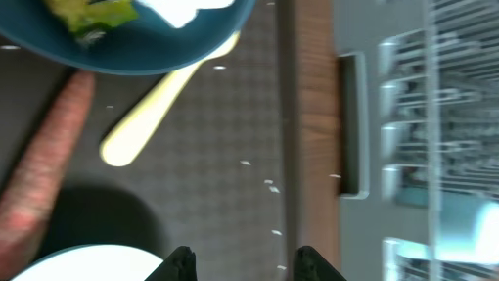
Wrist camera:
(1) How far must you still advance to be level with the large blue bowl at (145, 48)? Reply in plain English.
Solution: To be level with the large blue bowl at (145, 48), the gripper must still advance 14.0 centimeters.
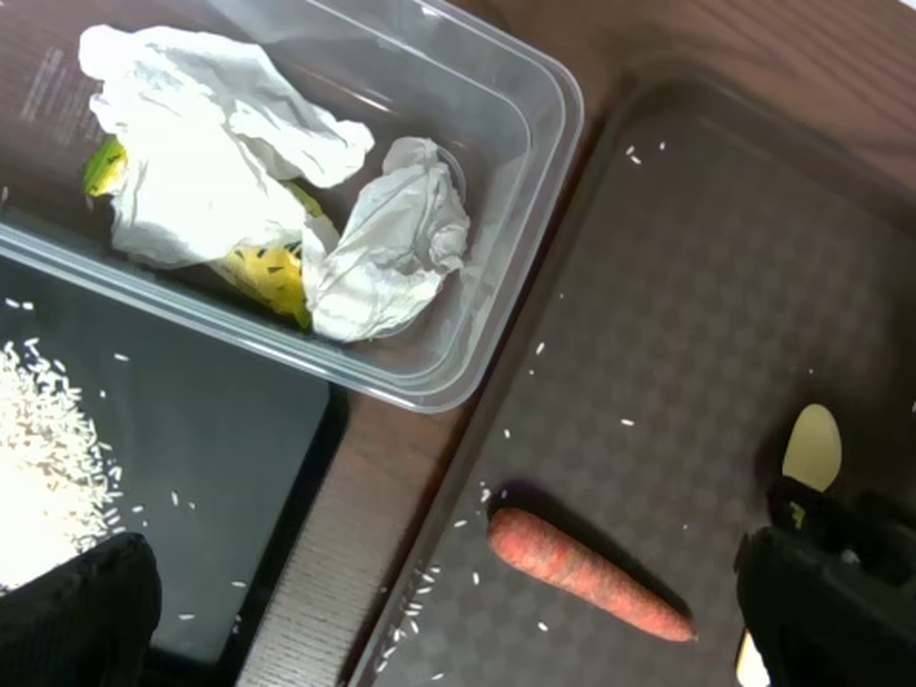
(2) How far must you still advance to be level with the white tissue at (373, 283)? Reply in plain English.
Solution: To be level with the white tissue at (373, 283), the gripper must still advance 17.4 centimeters.
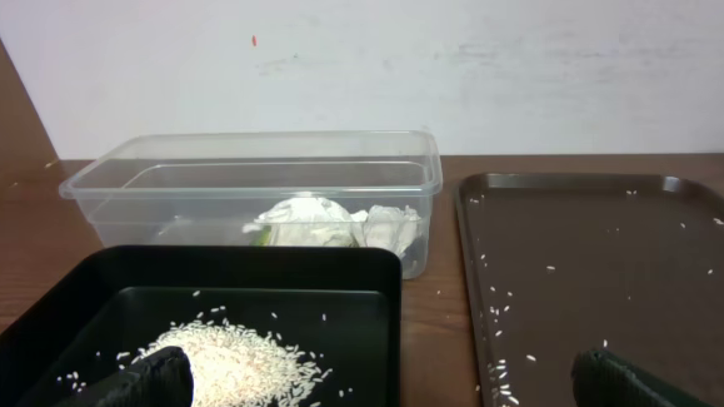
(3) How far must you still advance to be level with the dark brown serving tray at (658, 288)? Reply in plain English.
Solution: To be level with the dark brown serving tray at (658, 288), the gripper must still advance 21.9 centimeters.
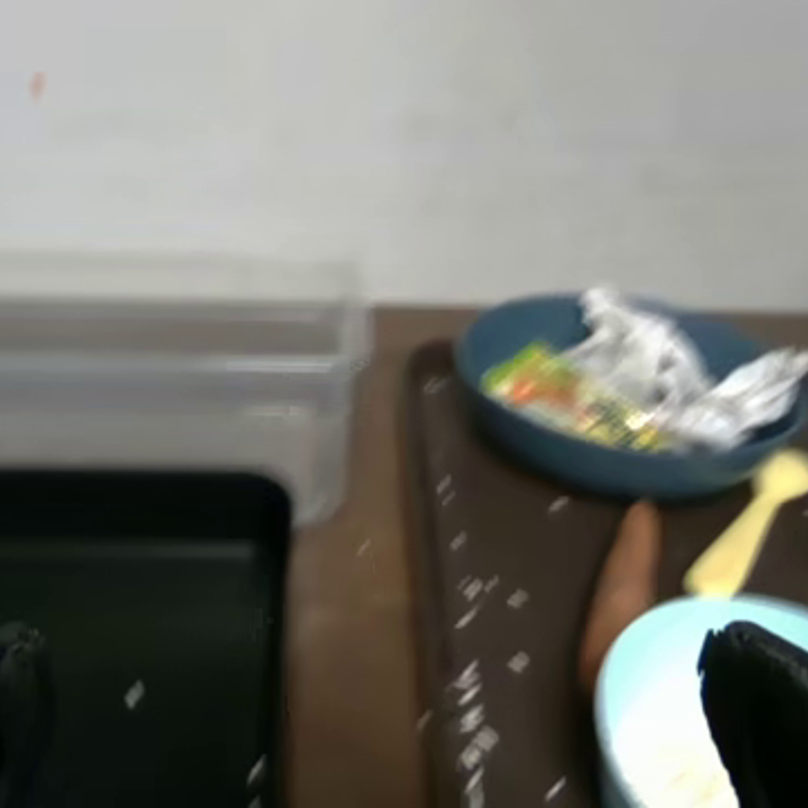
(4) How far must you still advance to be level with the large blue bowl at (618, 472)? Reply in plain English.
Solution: To be level with the large blue bowl at (618, 472), the gripper must still advance 24.6 centimeters.
